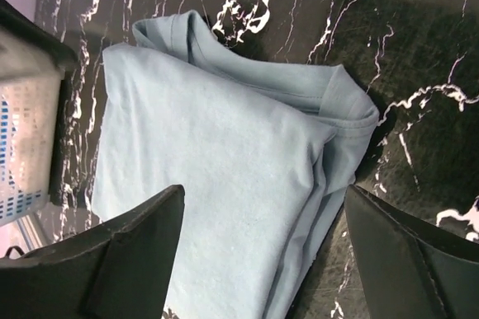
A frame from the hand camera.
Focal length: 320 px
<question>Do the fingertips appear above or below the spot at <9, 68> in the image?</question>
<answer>below</answer>
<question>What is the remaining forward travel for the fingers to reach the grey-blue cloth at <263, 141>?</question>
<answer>5.0 centimeters</answer>
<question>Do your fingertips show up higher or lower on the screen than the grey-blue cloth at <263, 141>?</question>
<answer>lower</answer>
